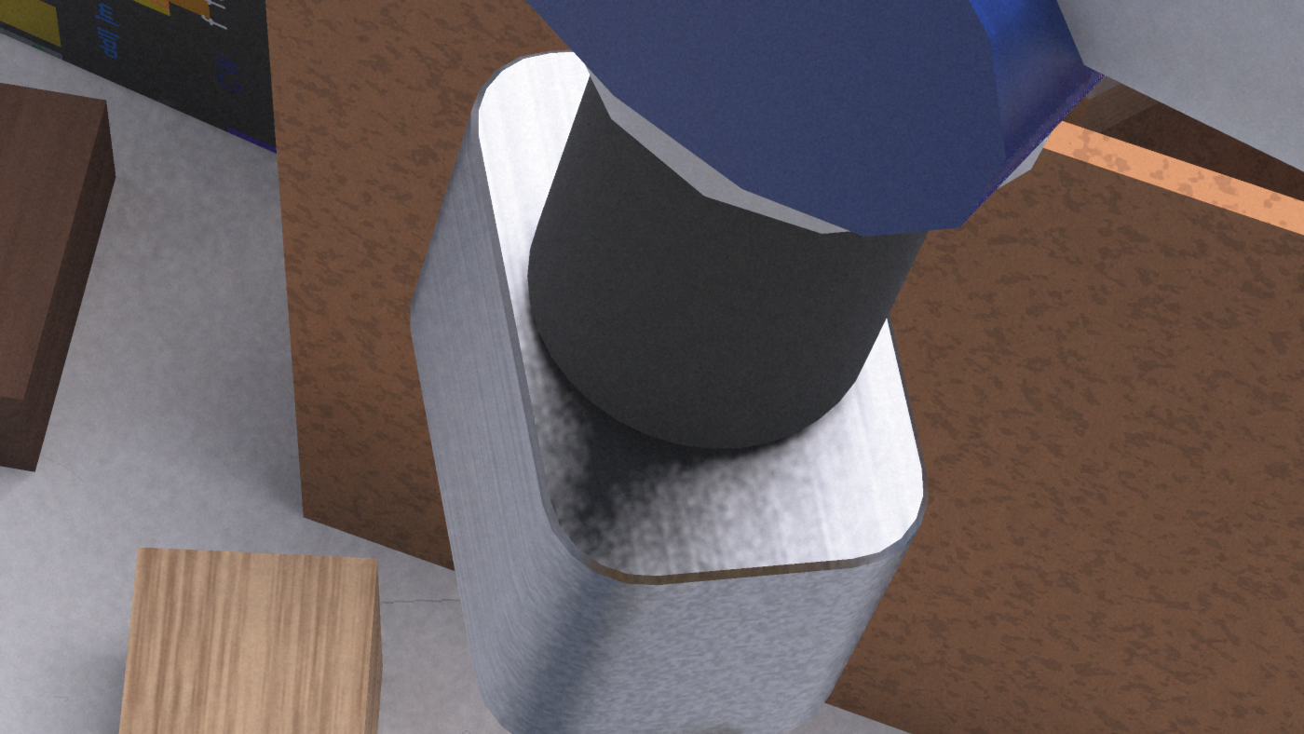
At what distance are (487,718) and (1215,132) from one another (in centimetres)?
20.4

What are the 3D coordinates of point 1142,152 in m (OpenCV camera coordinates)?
(0.079, -0.034, 0.831)

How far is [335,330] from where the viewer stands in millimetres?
972

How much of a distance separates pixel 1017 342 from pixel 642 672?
0.179 m

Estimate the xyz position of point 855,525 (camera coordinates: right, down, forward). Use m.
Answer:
(0.028, 0.022, 0.707)

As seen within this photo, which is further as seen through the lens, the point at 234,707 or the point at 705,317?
the point at 234,707

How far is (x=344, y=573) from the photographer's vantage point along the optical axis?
986 millimetres

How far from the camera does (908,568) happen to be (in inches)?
38.05

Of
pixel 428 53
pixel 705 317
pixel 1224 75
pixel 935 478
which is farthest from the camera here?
pixel 935 478

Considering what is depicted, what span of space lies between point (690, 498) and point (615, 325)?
31 millimetres

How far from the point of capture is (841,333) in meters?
0.683

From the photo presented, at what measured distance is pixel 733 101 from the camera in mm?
592

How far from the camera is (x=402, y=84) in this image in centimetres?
88.9

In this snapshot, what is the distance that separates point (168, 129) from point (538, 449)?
0.401 m

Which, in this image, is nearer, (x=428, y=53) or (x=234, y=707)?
(x=428, y=53)

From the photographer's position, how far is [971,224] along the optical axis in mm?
859

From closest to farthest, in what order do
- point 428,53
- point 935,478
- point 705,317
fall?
point 705,317 < point 428,53 < point 935,478

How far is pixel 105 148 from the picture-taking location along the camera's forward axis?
106.6 cm

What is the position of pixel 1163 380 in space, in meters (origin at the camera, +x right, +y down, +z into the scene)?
(0.087, 0.002, 0.877)

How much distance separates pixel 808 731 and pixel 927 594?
0.062 meters

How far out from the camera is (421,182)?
915mm

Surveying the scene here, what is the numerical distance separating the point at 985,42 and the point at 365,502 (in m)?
0.496
